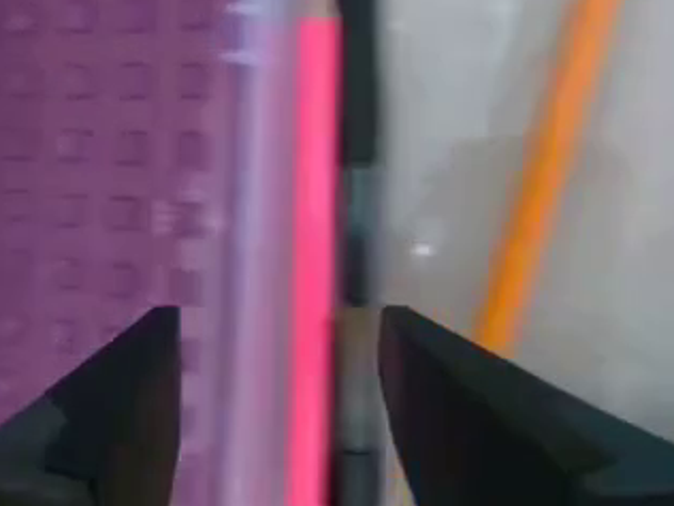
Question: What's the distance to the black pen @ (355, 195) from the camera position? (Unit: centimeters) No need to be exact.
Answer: 14 cm

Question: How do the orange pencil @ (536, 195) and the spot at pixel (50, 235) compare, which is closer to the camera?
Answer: the orange pencil @ (536, 195)

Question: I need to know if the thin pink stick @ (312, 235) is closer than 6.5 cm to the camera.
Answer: no

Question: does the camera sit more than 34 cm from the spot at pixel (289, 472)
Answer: no

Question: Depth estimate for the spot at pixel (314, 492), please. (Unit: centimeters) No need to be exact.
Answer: 14 cm

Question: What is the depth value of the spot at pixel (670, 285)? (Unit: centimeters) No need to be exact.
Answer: 14 cm

